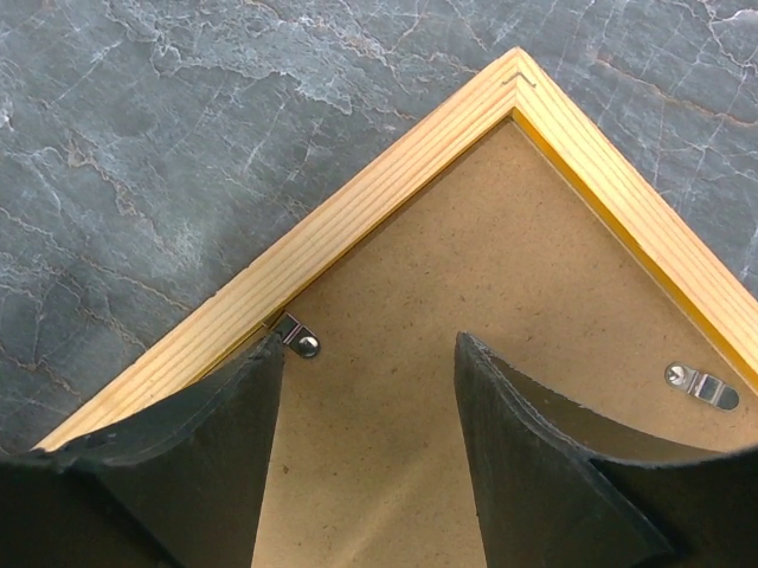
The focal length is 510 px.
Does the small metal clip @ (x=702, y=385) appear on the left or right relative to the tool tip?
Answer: right
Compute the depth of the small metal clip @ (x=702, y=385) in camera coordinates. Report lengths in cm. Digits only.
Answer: 15.8
